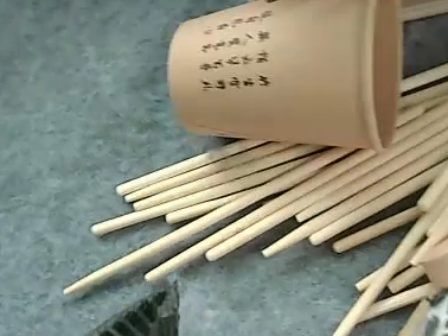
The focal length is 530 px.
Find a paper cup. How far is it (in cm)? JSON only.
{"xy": [299, 67], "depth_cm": 20.1}
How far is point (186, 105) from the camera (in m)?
0.236
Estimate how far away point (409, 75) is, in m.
0.252
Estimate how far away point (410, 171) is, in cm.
23.6
